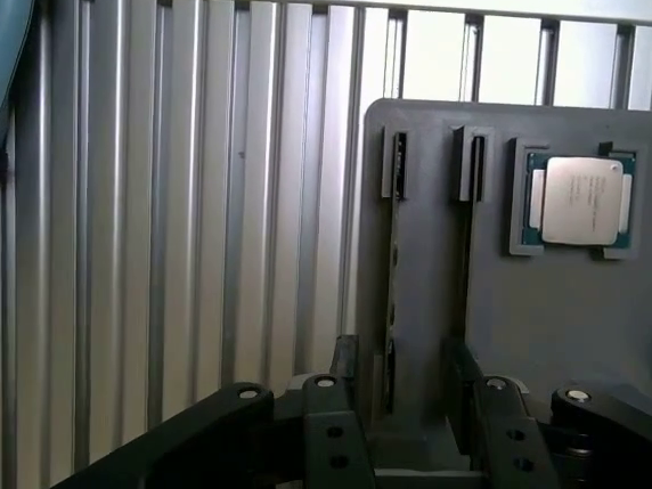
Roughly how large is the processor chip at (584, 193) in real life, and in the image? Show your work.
Real span ≈ 4.2 cm
Endpoints: (584, 157), (584, 244)
Span in pixels = 244 - 157 = 87 px
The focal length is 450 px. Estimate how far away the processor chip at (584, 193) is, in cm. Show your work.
Depth = focal length × real span / span in pixels = 450 × 4.2 / 87 = 21.7 cm
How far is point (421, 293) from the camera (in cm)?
23.2
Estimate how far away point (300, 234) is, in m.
0.235
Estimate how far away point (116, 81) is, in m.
0.229
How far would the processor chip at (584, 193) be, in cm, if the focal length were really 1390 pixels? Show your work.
Depth = focal length × real span / span in pixels = 1390 × 4.2 / 87 = 67.1 cm
